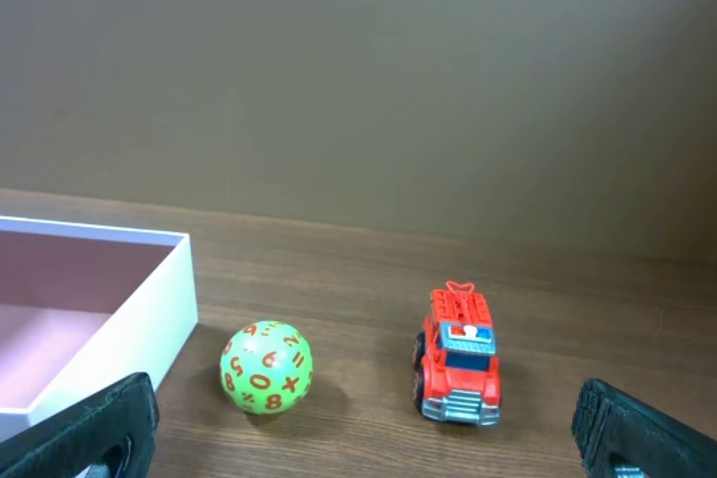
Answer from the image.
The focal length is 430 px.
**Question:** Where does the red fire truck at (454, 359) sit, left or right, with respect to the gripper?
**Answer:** Right.

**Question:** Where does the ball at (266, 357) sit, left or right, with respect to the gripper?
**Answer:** Left.

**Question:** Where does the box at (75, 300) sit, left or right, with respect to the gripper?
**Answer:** Left.

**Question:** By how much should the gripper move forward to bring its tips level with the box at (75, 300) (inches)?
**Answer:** Roughly 9.9 inches.

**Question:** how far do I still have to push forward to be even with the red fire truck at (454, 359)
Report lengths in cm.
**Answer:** Roughly 16.8 centimeters.

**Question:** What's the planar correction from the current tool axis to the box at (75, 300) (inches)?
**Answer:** 10.6 inches left, 5.5 inches down.

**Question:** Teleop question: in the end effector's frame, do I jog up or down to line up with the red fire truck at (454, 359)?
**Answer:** Down.

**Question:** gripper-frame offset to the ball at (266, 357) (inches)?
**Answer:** 2.8 inches left, 4.7 inches down, 6.0 inches forward.

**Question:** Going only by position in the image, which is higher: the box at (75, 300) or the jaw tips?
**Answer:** The box at (75, 300).

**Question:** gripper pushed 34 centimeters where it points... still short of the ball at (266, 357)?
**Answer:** No.

